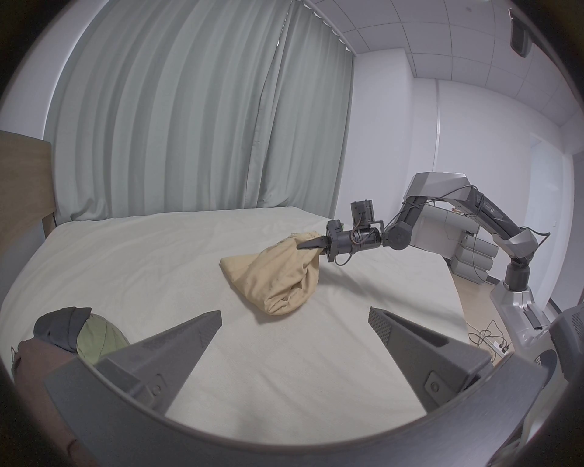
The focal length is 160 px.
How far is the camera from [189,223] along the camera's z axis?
0.744 meters

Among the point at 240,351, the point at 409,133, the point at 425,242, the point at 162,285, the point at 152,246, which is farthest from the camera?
the point at 425,242

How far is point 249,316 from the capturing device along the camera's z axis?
288 mm

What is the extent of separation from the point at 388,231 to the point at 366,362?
29.1 centimetres

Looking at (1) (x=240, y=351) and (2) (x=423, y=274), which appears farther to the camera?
(2) (x=423, y=274)

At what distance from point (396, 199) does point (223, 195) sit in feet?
6.772

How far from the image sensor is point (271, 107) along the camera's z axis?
1069 millimetres

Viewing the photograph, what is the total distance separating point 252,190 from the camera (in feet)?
4.243

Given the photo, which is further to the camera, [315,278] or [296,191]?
[296,191]

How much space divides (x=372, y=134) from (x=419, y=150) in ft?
2.845

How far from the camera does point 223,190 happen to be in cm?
115.1

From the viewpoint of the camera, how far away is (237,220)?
921mm

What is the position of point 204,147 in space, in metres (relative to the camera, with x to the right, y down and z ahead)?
(-0.591, -0.586, 0.911)

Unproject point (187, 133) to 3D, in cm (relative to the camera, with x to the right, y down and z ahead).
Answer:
(-66.2, -63.9, 79.1)

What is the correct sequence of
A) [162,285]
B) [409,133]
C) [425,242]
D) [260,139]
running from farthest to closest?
[425,242] > [409,133] > [260,139] > [162,285]

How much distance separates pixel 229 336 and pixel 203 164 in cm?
109.5

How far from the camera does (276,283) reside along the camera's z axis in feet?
1.040

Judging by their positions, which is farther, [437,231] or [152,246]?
[437,231]

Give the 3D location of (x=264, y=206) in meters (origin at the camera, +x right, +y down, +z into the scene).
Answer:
(-0.247, -0.254, 1.439)

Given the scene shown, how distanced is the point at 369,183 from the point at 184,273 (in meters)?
2.194

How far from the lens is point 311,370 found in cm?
20.1

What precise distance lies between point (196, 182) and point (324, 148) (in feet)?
4.639

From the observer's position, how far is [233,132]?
3.316ft
